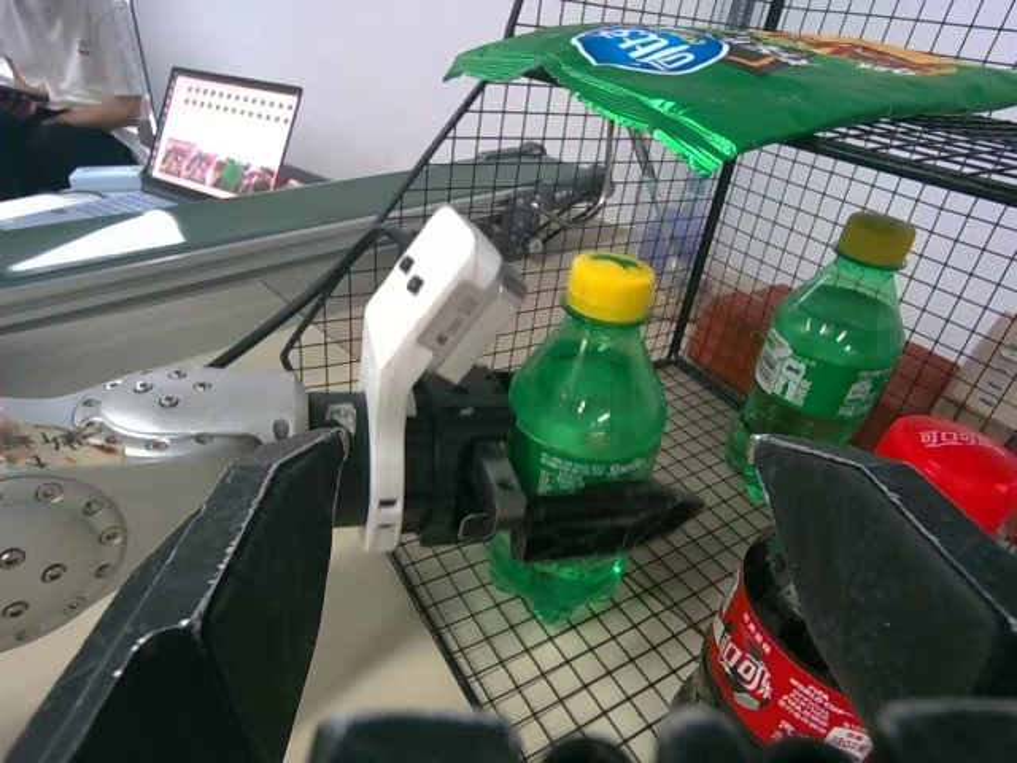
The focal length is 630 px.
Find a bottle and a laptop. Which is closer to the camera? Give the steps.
Bottle: pixel (831, 350), depth ≈ 28.8 cm
Laptop: pixel (224, 134), depth ≈ 98.0 cm
Depths: 28.8 < 98.0
Closer to the camera: bottle
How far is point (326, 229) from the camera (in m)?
0.476
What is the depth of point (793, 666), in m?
0.160
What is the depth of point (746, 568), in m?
0.181
